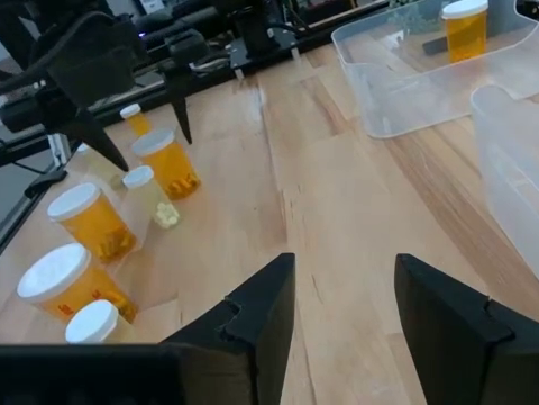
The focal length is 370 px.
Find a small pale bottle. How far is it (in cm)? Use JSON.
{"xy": [139, 180], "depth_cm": 32.0}
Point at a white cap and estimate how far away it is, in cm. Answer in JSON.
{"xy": [60, 268], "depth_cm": 23.7}
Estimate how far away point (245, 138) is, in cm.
46.1
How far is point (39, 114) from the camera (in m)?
0.30
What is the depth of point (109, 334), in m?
0.19
